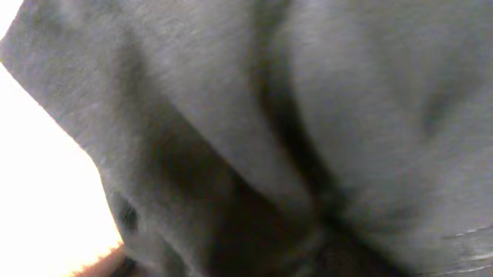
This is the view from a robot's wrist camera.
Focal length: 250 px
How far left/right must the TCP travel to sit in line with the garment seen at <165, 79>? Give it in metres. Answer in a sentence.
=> Measured sideways from the fingers, the position of the garment seen at <165, 79> is 0.026 metres left.
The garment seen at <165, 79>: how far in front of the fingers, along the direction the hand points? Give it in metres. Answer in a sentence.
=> The forward offset of the garment seen at <165, 79> from the gripper's fingertips along the approach axis is 0.012 metres.
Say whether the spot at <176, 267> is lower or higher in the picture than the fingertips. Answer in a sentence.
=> The spot at <176, 267> is lower in the picture.
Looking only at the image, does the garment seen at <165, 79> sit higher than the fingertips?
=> Yes.
